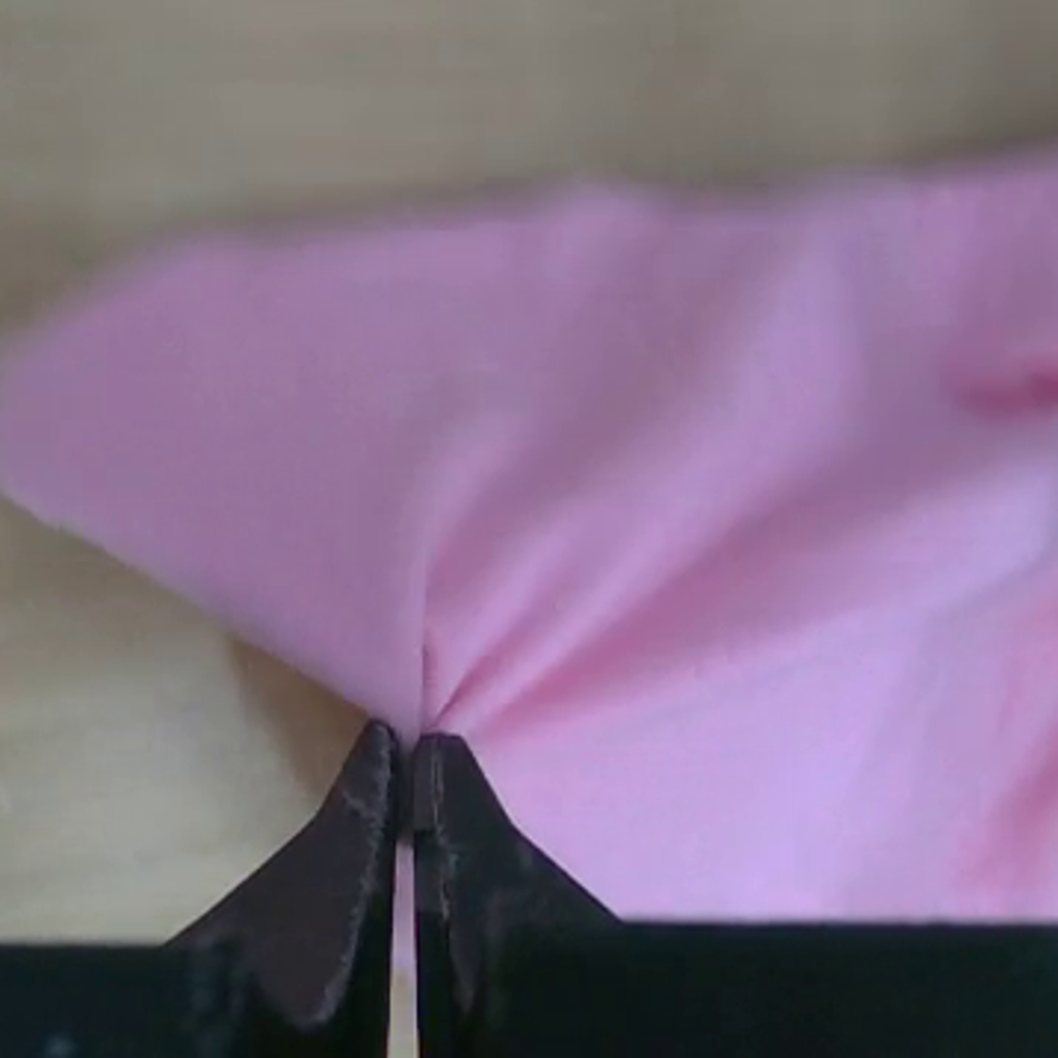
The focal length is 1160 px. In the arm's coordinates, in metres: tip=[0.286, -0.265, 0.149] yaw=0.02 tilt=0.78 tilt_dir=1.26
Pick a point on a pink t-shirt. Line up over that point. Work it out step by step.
Pink t-shirt: at (734, 492)
Going straight down, the gripper lands at: (264, 626)
Gap right in the image ≈ 0.111 m
Gap up in the image ≈ 0.028 m
Image right, in the arm's axes = (cos(yaw), sin(yaw)) = (cos(0.02), sin(0.02)) = (1.000, 0.020)
Image up, in the arm's axes = (-sin(yaw), cos(yaw)) = (-0.020, 1.000)
Move = gap right × image right + gap up × image up = 0.111 × (1.000, 0.020) + 0.028 × (-0.020, 1.000) = (0.110, 0.030) m
Goal = tip + move = (0.286, -0.265) + (0.110, 0.030) = (0.396, -0.235) m
Length of the move = √(0.110² + 0.030²) = 0.114 m
Lined up before the move (within 0.02 m)? 0.114 ≥ 0.02, so no
